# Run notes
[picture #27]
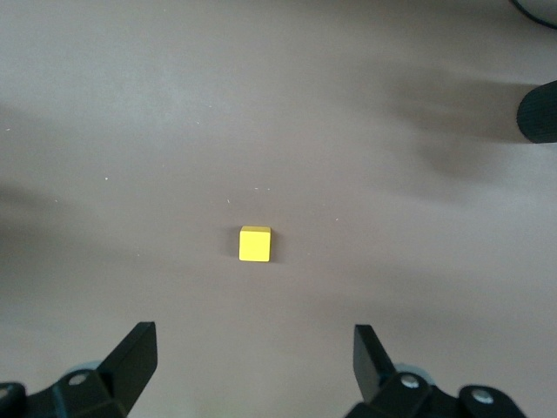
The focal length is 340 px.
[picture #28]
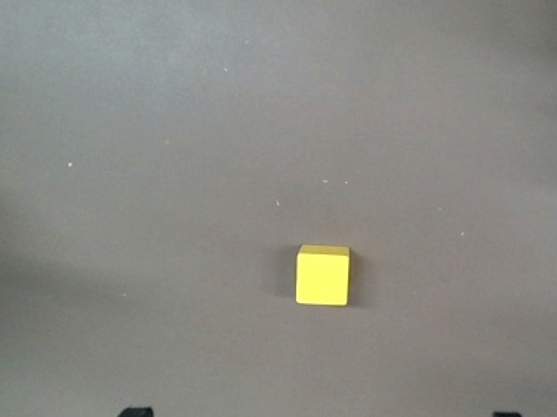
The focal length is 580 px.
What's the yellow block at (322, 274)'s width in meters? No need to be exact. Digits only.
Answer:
0.05
